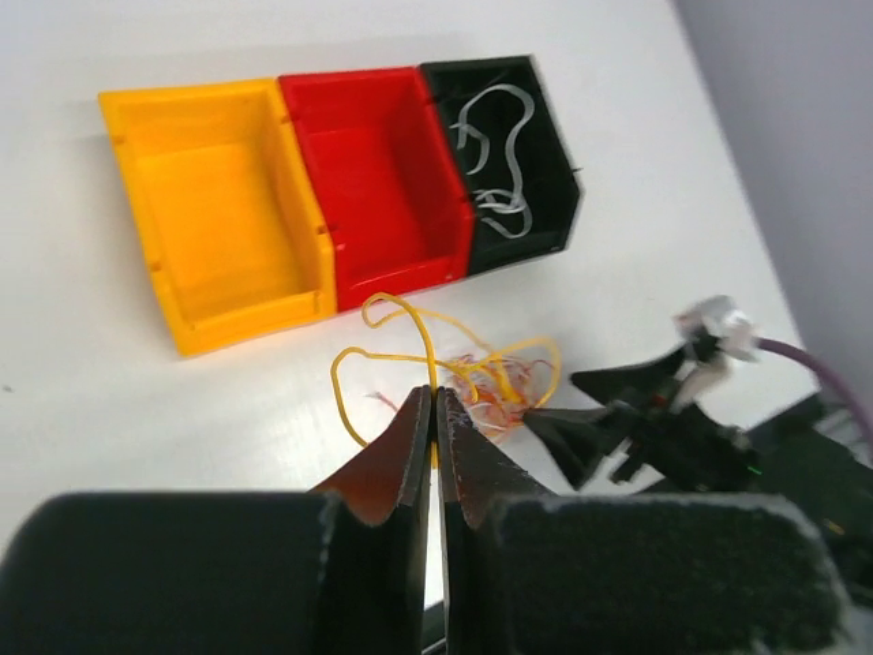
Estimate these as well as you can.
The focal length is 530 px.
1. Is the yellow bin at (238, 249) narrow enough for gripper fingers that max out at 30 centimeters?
yes
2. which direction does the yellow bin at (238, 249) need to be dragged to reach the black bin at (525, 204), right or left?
right
